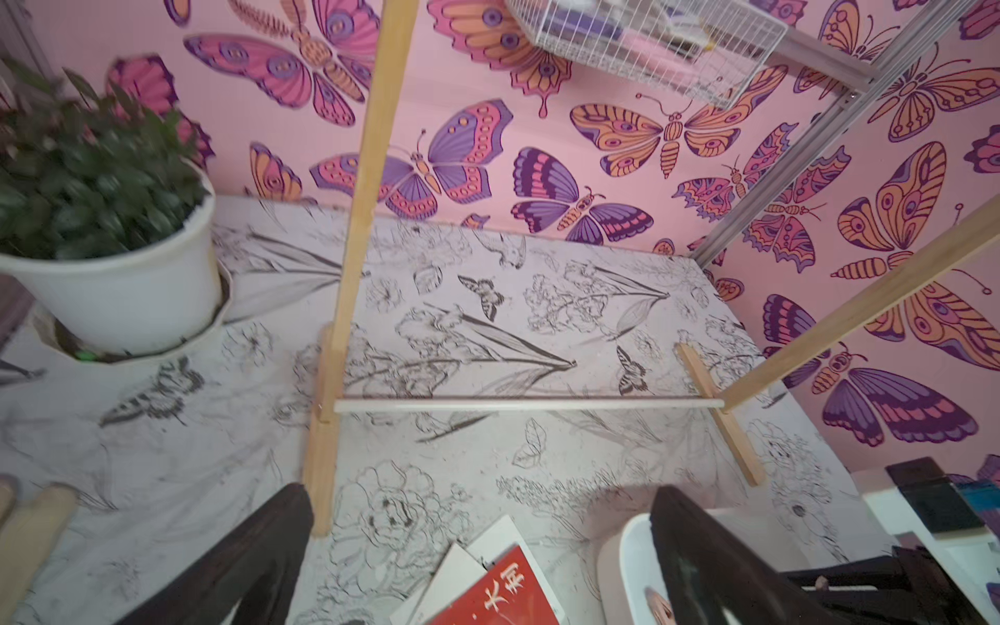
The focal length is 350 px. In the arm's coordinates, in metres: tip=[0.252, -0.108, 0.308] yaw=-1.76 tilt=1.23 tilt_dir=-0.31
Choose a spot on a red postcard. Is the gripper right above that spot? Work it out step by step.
Red postcard: pixel (505, 600)
Where the gripper would land: (378, 607)
Error right in the picture: about 0.117 m
Error up in the picture: about 0.007 m
Picture right, in the arm's axes = (cos(yaw), sin(yaw)) = (cos(-1.76), sin(-1.76)) = (-0.188, -0.982)
Picture up, in the arm's axes = (-sin(yaw), cos(yaw)) = (0.982, -0.188)
Move = error right * picture right + error up * picture up = 0.117 * (-0.188, -0.982) + 0.007 * (0.982, -0.188) = (-0.015, -0.116) m
New position = tip + move = (0.252, -0.108) + (-0.015, -0.116) = (0.237, -0.224) m
Length of the move = sqrt((-0.015)^2 + (-0.116)^2) = 0.117 m
Lined up (within 0.02 m)? 0.117 >= 0.02, so no
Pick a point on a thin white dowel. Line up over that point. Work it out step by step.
Thin white dowel: pixel (397, 404)
Where the gripper would land: (378, 607)
Error right in the picture: about -0.013 m, ignoring height (the point only appears right of the landing spot because of the viewpoint)
Error up in the picture: about 0.165 m
Picture right, in the arm's axes = (cos(yaw), sin(yaw)) = (cos(-1.76), sin(-1.76)) = (-0.188, -0.982)
Picture up, in the arm's axes = (-sin(yaw), cos(yaw)) = (0.982, -0.188)
Move = error right * picture right + error up * picture up = -0.013 * (-0.188, -0.982) + 0.165 * (0.982, -0.188) = (0.164, -0.018) m
New position = tip + move = (0.252, -0.108) + (0.164, -0.018) = (0.416, -0.126) m
Length of the move = sqrt(0.164^2 + (-0.018)^2) = 0.165 m
Lined up before moving (within 0.02 m)? 0.165 >= 0.02, so no
